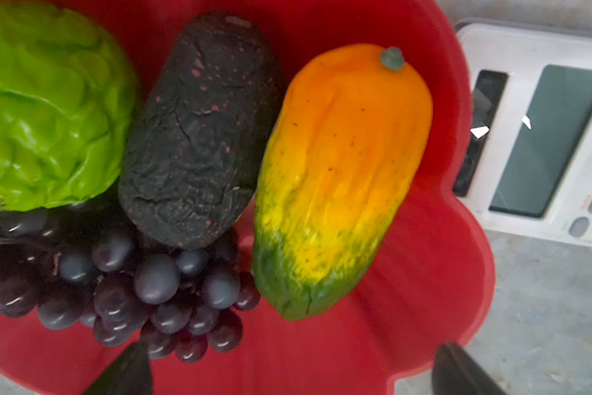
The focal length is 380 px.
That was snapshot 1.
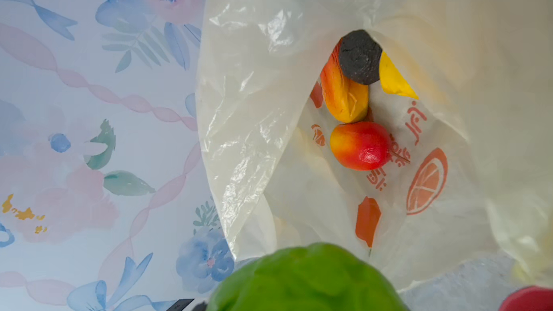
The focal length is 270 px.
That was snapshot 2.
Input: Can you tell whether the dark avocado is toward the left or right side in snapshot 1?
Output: left
